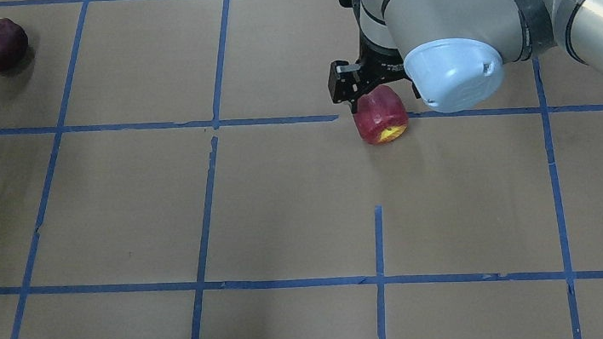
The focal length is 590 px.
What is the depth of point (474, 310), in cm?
76.4
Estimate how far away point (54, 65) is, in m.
0.95
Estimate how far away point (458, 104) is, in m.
0.53
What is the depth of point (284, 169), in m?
0.86
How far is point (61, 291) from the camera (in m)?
0.80
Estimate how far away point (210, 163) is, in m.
0.87
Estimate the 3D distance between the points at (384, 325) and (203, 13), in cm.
57.3
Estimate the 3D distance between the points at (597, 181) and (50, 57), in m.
0.86
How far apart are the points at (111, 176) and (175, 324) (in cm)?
23.9
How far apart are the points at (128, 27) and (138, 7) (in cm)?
4.0
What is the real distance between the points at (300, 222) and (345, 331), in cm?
15.8
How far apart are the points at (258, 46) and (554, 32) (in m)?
0.55
